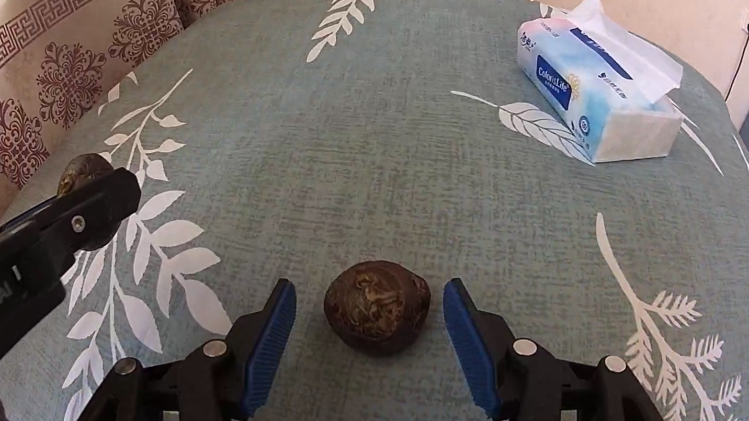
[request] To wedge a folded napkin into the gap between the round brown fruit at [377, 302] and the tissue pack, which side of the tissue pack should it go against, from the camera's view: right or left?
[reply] Left
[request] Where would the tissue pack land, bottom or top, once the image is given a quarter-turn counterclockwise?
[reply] Top
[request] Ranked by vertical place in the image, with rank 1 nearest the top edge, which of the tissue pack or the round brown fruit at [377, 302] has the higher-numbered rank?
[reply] The round brown fruit
